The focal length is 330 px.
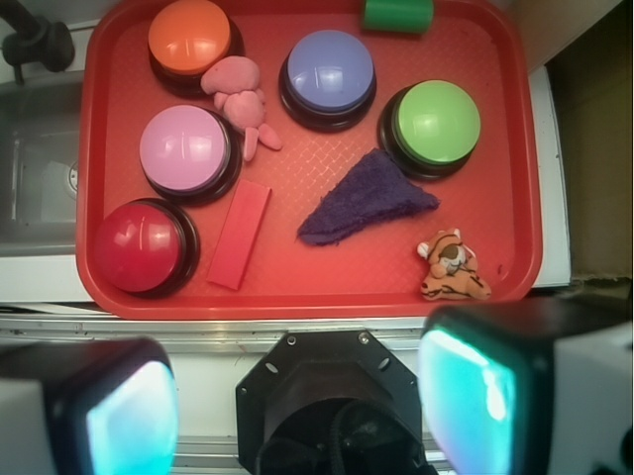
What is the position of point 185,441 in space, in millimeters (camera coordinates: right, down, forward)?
(-106, 183, 288)

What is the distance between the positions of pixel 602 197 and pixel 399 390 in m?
0.254

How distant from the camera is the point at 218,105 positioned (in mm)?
276

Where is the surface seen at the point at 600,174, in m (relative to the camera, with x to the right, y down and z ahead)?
(0.274, -0.062, 0.273)

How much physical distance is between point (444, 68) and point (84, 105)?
34.6cm

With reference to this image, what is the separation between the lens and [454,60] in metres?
0.309

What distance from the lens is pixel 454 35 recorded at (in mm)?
311

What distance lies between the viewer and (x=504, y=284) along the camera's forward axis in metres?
0.295

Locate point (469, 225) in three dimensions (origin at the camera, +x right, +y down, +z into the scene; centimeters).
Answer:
(15.6, -1.6, 30.0)

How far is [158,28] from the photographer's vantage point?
27.0cm

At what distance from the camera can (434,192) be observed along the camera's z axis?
0.301 meters

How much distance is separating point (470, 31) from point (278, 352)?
362mm

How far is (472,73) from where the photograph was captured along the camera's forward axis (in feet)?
1.013

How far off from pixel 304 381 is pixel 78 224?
9.49 inches

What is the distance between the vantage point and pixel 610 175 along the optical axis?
0.861 ft

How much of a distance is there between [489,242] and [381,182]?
12.1 centimetres

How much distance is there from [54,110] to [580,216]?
1.734ft

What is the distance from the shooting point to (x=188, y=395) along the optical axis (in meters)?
0.290
